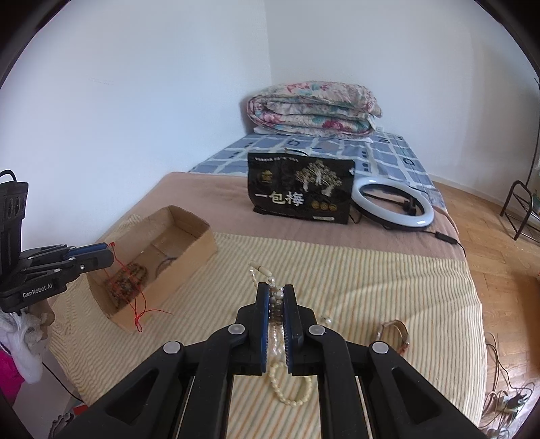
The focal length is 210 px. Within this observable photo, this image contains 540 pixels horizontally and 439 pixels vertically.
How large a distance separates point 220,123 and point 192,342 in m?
1.00

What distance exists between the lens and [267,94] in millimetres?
944

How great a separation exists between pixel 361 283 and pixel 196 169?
0.76 m

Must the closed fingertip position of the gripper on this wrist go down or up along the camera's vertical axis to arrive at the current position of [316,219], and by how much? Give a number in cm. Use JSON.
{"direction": "up", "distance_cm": 7.2}

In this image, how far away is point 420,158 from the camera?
1.24m

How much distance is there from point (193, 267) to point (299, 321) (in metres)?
0.32

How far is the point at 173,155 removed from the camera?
2.381 feet

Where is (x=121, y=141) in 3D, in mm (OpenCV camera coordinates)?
(-480, -299, 489)

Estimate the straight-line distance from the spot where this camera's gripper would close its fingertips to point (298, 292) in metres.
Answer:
0.21

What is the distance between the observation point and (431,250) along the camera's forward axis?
1.183 feet

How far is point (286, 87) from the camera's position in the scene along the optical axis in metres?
0.92

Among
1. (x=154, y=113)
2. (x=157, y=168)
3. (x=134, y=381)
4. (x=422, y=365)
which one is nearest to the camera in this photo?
(x=134, y=381)

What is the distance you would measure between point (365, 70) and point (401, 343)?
1596mm

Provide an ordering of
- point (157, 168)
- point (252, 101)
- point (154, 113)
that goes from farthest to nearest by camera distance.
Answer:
point (252, 101), point (157, 168), point (154, 113)

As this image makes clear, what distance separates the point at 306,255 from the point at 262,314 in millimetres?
306

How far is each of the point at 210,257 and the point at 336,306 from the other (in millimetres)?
253

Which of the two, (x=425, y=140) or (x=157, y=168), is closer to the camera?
(x=157, y=168)

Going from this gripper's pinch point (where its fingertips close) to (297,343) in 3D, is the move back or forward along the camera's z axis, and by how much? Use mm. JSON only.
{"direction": "back", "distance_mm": 56}

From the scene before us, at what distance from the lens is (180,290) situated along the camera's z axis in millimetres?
343

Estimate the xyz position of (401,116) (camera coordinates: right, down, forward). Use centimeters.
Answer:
(95.4, -86.6, 111.4)

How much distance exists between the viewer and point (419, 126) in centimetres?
109.6

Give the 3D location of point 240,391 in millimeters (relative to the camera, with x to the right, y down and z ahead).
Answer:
(-40, 205, 213)

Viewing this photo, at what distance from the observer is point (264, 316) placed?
8.8 centimetres

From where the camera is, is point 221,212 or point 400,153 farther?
point 400,153

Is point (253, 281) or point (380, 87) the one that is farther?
point (380, 87)

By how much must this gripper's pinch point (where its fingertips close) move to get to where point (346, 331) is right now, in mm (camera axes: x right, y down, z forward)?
(109, 104, 136)

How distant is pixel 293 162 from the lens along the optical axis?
41.4 centimetres
